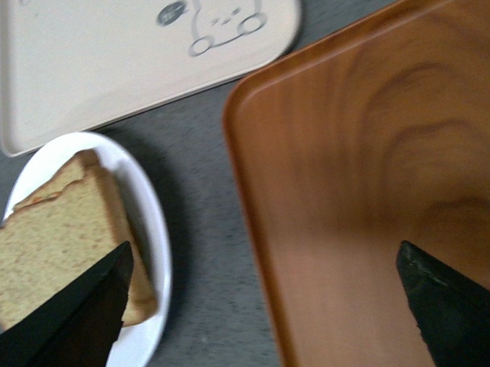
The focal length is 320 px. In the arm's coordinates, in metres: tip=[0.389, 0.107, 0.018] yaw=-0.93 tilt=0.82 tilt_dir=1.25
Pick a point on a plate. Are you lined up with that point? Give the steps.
Plate: at (137, 343)
Going straight down, the gripper lands at: (341, 233)
Offset right in the image ≈ -0.147 m
Offset up in the image ≈ -0.088 m
Image right, in the arm's axes = (cos(yaw), sin(yaw)) = (cos(-0.93), sin(-0.93)) = (0.598, -0.802)
Image up, in the arm's axes = (-sin(yaw), cos(yaw)) = (0.802, 0.598)
Move = offset right × image right + offset up × image up = -0.147 × (0.598, -0.802) + (-0.088) × (0.802, 0.598) = (-0.158, 0.065) m
Goal = tip + move = (0.389, 0.107) + (-0.158, 0.065) = (0.231, 0.172) m
Length of the move = √((-0.158)² + 0.065²) = 0.171 m
Lined up (within 0.02 m)? 0.171 ≥ 0.02, so no
